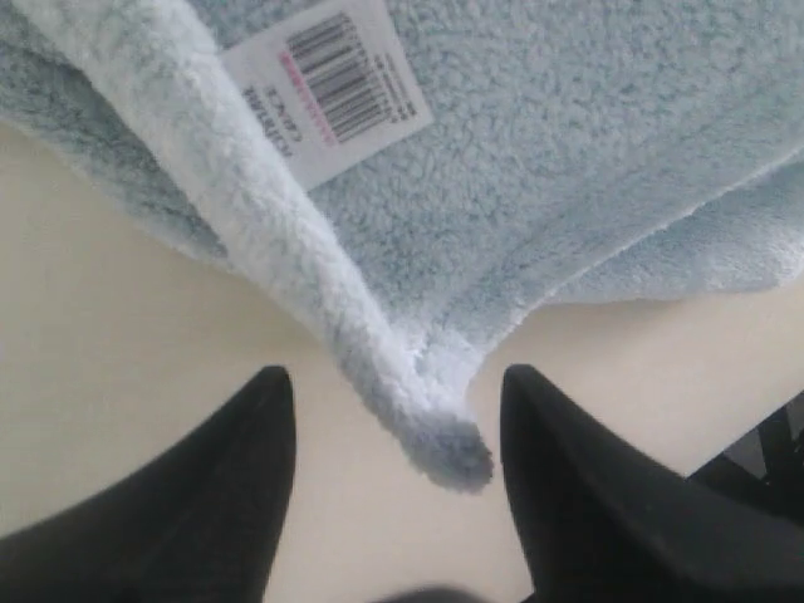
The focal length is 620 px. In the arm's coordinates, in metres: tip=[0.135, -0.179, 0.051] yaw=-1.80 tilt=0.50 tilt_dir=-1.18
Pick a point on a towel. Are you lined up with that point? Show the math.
Towel: pixel (420, 427)
Spot straight below the gripper: (408, 438)
Gap right in the picture ≈ -0.002 m
Gap up in the picture ≈ 0.006 m
Picture right, in the arm's axes = (cos(yaw), sin(yaw)) = (cos(-1.80), sin(-1.80)) = (-0.227, -0.974)
Picture up, in the arm's axes = (-sin(yaw), cos(yaw)) = (0.974, -0.227)
Move = gap right × picture right + gap up × picture up = -0.002 × (-0.227, -0.974) + 0.006 × (0.974, -0.227) = (0.006, 0.001) m
Goal = tip + move = (0.135, -0.179) + (0.006, 0.001) = (0.141, -0.178) m
Distance to move = √(0.006² + 0.001²) = 0.006 m
Lined up (within 0.02 m)? 0.006 < 0.02, so yes
